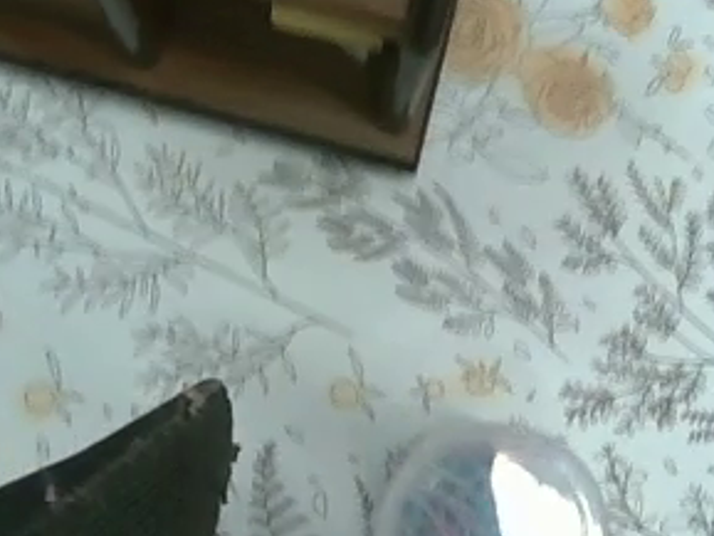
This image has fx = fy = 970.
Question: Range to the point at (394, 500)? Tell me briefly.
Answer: 25.6 cm from the camera.

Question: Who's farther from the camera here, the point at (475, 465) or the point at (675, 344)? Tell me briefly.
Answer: It's the point at (675, 344).

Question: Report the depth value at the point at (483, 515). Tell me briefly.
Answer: Somewhere near 24.8 cm.

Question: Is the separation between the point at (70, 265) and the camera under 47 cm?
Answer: yep

